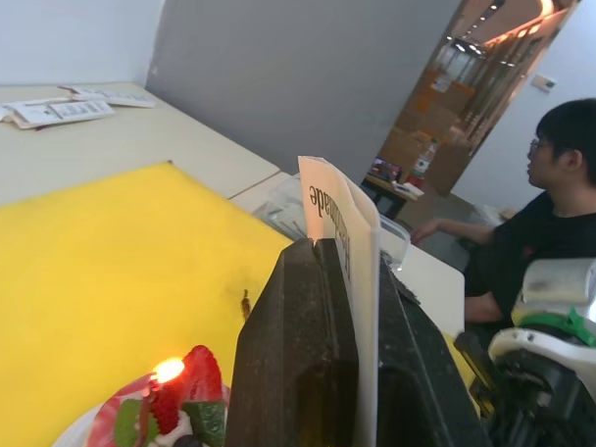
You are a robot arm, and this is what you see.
The camera is separated from the small flame @ (167, 371) by 8.1 inches.
The camera is separated from the point at (335, 201) by 3.0 inches.
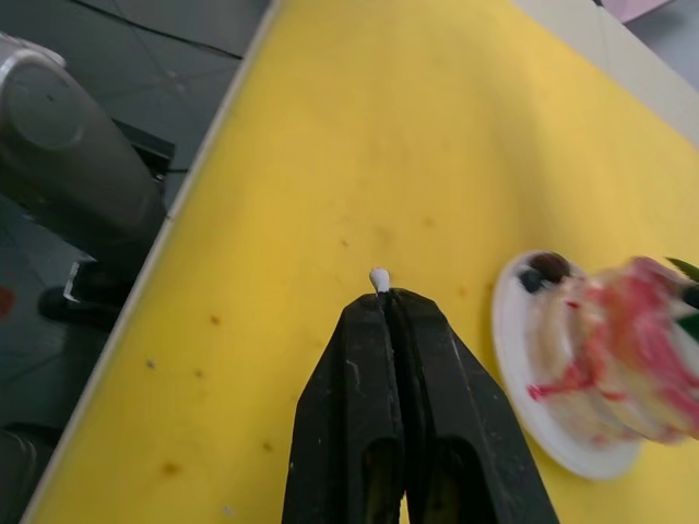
The camera is separated from the match @ (379, 278) by 4.1 inches.
The camera is separated from the point at (129, 161) by 14.5 inches.
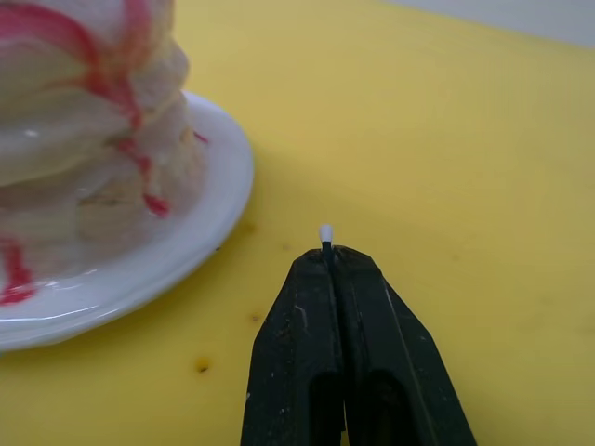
The camera is separated from the point at (196, 360) by 3.6 inches.
The camera is separated from the match @ (325, 233) by 4.5 inches.
